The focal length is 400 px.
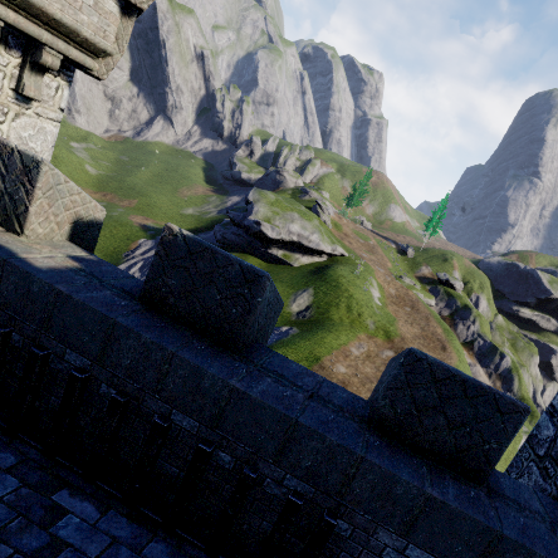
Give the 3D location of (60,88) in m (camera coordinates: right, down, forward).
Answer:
(-3.83, -3.35, 8.02)

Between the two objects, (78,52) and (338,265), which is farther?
(338,265)

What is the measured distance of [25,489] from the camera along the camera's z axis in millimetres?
3994

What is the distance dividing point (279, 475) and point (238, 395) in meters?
0.90

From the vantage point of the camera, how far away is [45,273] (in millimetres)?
4623

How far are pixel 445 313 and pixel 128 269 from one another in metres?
40.4

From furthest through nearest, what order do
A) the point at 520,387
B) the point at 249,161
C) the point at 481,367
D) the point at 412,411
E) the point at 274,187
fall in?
the point at 249,161
the point at 274,187
the point at 481,367
the point at 520,387
the point at 412,411

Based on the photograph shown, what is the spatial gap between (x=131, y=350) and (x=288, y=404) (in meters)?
1.68

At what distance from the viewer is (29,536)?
358cm

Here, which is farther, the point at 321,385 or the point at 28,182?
the point at 28,182

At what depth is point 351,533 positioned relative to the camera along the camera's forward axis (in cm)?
364

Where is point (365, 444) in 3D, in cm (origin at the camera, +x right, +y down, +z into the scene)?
(85, 163, 376)

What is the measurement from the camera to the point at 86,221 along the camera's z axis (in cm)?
609

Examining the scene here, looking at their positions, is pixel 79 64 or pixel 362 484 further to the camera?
pixel 79 64

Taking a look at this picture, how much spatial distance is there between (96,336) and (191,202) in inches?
2738

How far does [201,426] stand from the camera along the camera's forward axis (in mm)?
4047

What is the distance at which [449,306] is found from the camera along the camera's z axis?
53845 mm

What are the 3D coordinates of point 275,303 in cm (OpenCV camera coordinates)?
(-2, 33, 513)

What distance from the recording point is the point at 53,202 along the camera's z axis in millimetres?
5472

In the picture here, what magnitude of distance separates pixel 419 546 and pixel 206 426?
92.0 inches

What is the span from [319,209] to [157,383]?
186 ft

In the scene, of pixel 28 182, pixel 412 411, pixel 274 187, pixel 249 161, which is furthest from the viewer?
pixel 249 161

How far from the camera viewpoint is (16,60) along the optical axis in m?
7.18
